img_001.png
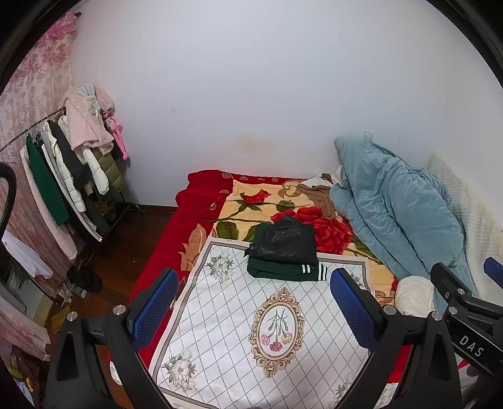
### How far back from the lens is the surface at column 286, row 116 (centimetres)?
It's about 110.1 centimetres away.

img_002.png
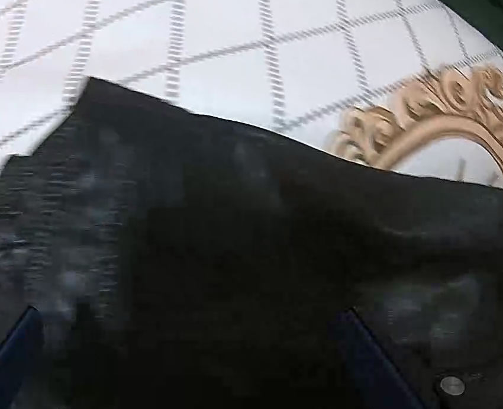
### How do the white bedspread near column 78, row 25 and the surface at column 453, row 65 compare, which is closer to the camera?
The white bedspread near column 78, row 25 is nearer.

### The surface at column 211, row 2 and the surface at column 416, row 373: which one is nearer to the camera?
The surface at column 416, row 373 is nearer the lens.

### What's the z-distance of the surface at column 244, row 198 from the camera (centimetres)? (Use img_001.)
The surface at column 244, row 198 sits about 122.3 centimetres away.

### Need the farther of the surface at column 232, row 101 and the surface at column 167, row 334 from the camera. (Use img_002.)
Looks like the surface at column 232, row 101.

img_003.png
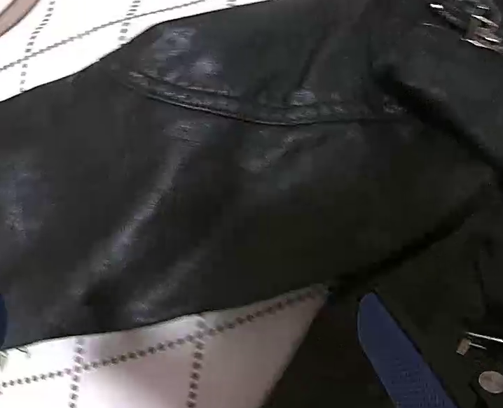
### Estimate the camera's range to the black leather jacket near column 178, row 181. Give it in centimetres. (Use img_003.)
16.4 centimetres.

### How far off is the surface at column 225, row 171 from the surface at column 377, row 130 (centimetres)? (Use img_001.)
115.6 centimetres or so.

